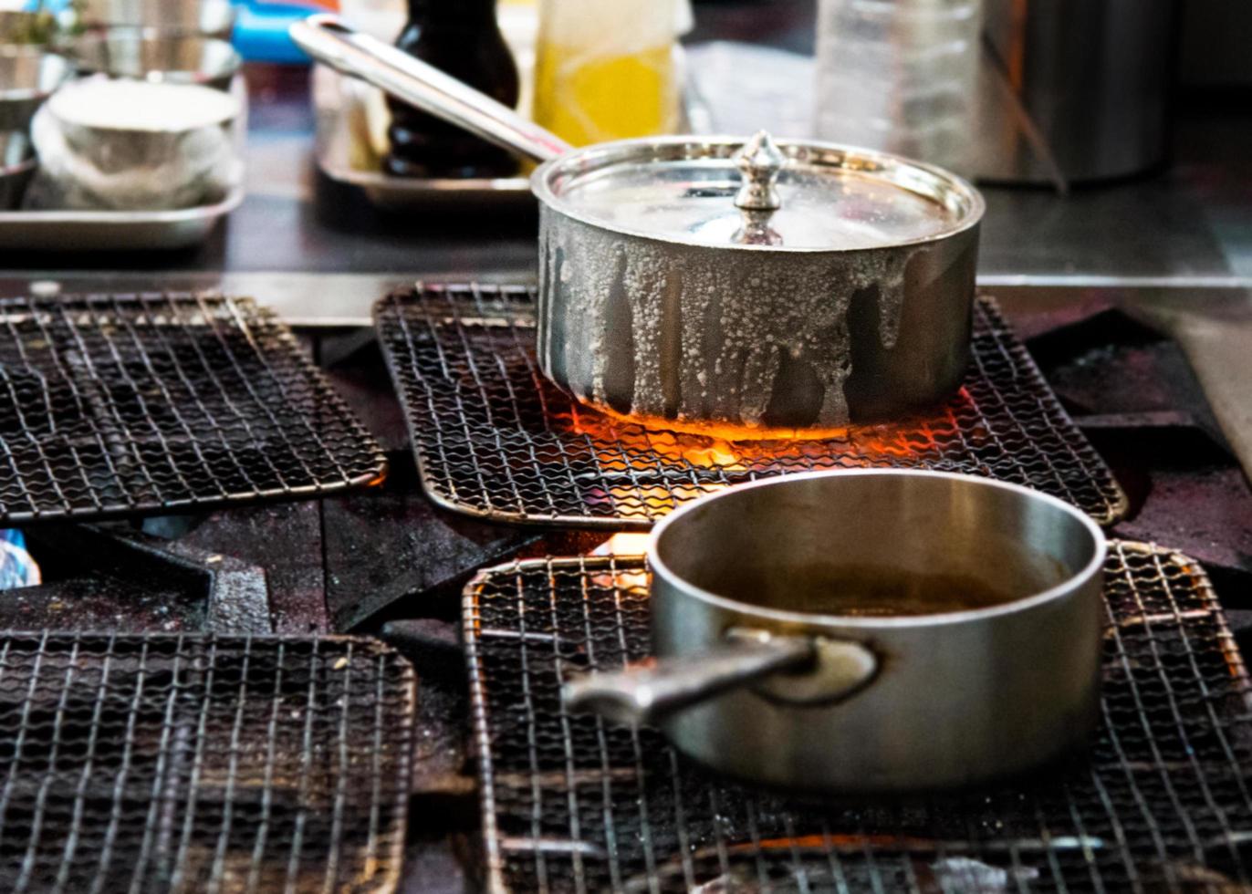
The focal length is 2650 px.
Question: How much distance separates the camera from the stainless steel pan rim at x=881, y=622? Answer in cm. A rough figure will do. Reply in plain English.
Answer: Depth: 81 cm.

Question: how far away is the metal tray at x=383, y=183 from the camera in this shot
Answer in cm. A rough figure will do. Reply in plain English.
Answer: 142 cm.

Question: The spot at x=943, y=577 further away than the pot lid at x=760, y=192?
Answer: No

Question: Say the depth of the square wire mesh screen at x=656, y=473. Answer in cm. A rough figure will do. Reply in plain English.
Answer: I'd estimate 104 cm.

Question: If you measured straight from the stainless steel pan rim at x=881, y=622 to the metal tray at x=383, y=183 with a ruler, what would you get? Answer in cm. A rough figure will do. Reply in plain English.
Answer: 67 cm or so.

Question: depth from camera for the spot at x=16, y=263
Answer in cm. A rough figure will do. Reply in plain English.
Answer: I'd say 135 cm.

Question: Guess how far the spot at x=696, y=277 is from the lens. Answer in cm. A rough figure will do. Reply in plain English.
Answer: It's roughly 101 cm from the lens.

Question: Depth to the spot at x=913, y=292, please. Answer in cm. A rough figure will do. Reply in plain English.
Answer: Roughly 102 cm.

